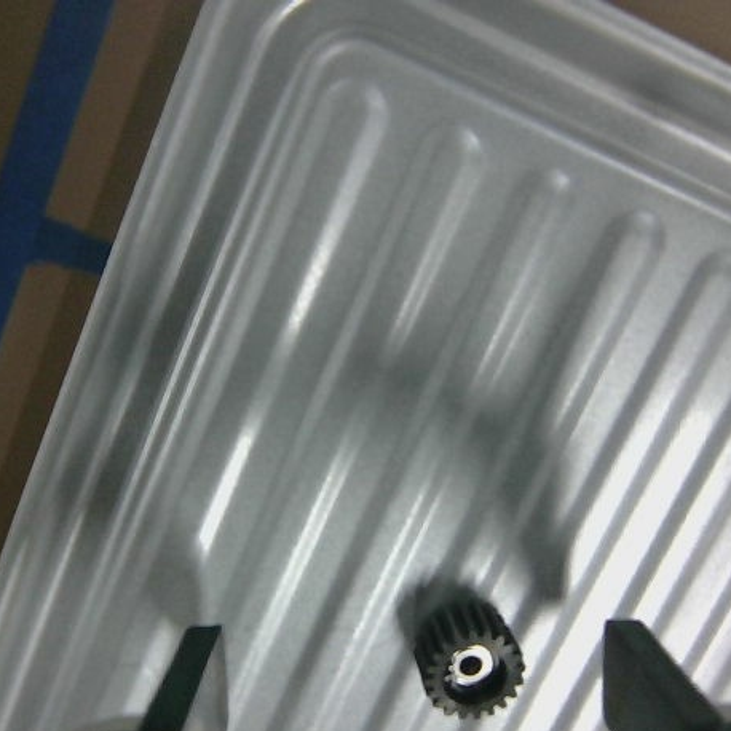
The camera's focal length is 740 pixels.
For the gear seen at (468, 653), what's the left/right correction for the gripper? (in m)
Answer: Right: 0.011 metres.
